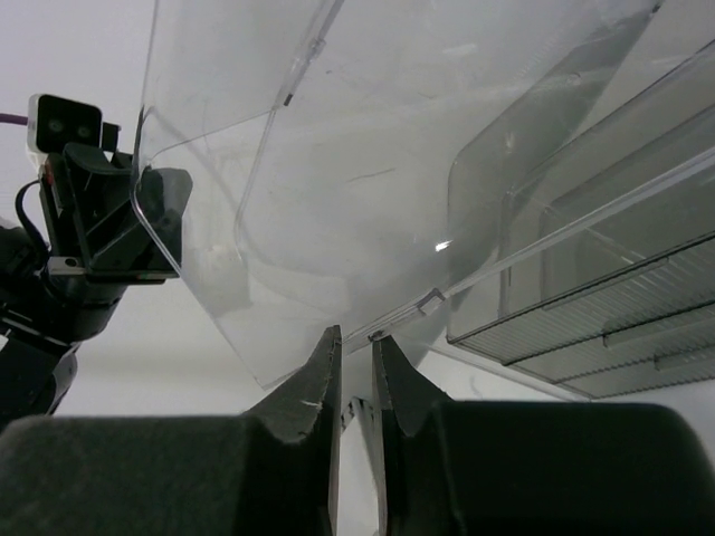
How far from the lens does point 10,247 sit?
11.80 inches

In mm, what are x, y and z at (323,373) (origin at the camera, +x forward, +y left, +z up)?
(103, 9, -24)

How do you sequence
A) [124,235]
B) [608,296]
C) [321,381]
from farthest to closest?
[124,235]
[608,296]
[321,381]

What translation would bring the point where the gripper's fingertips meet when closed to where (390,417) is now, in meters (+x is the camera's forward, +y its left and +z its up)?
(-0.070, -0.007, -0.003)

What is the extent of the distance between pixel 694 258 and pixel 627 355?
0.11m

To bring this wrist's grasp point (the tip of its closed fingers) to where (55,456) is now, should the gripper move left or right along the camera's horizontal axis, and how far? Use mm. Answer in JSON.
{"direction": "left", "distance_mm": 21}

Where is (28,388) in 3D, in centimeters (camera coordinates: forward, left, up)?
(30.3, 23.4, -8.2)

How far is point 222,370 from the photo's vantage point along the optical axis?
0.71 m

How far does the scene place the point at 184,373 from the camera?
2.303 feet

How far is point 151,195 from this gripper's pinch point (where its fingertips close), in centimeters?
16.1

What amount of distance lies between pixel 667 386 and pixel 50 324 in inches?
17.57

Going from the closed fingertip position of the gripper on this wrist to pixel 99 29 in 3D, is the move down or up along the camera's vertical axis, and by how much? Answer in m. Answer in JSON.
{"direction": "up", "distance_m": 0.339}

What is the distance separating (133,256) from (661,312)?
297 millimetres

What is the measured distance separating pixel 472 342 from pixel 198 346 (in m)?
0.52

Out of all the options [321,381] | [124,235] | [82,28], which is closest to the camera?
[321,381]

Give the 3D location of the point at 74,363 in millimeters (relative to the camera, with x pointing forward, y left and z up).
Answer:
(350, 232, -74)

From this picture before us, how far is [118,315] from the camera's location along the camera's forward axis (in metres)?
0.64

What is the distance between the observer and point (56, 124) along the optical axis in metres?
0.29

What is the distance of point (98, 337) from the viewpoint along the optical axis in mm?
651

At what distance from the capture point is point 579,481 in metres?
0.03

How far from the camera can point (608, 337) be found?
25.6 centimetres

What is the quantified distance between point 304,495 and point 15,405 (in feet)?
1.12

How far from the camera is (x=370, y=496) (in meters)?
0.59

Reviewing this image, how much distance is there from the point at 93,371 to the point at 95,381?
2.0 centimetres

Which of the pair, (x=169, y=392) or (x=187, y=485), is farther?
(x=169, y=392)

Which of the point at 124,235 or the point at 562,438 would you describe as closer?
the point at 562,438

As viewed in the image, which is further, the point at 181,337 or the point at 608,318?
the point at 181,337
